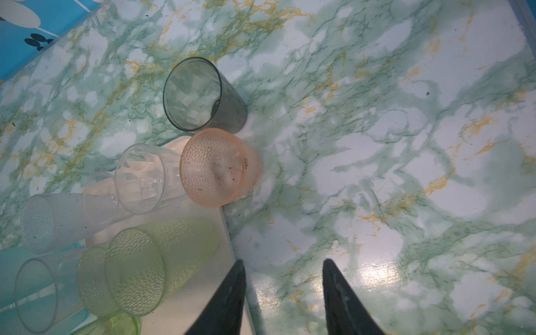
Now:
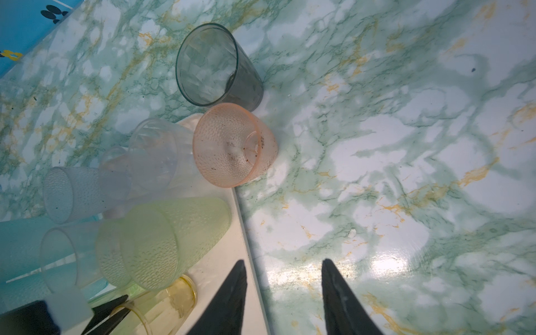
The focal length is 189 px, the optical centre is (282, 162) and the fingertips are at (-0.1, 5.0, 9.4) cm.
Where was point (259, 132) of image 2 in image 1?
[242, 154]
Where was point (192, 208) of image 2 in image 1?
[180, 228]
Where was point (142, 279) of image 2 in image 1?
[127, 305]
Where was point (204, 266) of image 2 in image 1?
[191, 288]
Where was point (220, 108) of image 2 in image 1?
[206, 133]
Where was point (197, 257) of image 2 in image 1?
[185, 278]
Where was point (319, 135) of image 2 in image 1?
[300, 153]
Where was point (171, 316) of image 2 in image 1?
out of view
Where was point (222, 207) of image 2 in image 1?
[209, 227]
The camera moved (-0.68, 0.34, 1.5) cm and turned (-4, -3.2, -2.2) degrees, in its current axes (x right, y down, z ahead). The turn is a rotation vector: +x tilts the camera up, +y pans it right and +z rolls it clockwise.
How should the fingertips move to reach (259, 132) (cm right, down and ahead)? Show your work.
Match in image 1: (242, 154)
Lens distortion: small
Corrected for the turn = (242, 154) rotated by (4, 3.2, 2.2) degrees = (253, 140)
Shift in y = 140 - 132 = 8 px, too small to triangulate
Depth by eye: about 16.6 cm
Right of the camera: about -2.0 cm
Down from the camera: about -2.4 cm
Offset = (right, down, depth) - fingertips = (-2.0, -2.4, 16.6) - (-0.1, 5.0, 9.4) = (-1.9, -7.4, 7.2) cm
Is that point where the fingertips would close? no
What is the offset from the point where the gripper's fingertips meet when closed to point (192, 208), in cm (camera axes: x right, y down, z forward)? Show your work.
Match in image 1: (180, 228)
Lens distortion: small
Corrected for the turn = (180, 228) rotated by (4, 3.2, 2.2) degrees = (193, 208)
Shift in x = 193 - 192 = 1 px, too small to triangulate
Depth by eye: about 19.8 cm
Right of the camera: about -9.5 cm
Down from the camera: about 4.6 cm
Offset = (right, down, depth) - fingertips = (-9.5, 4.6, 19.8) - (-0.1, 5.0, 9.4) = (-9.4, -0.4, 10.4) cm
Is that point where the fingertips would close? no
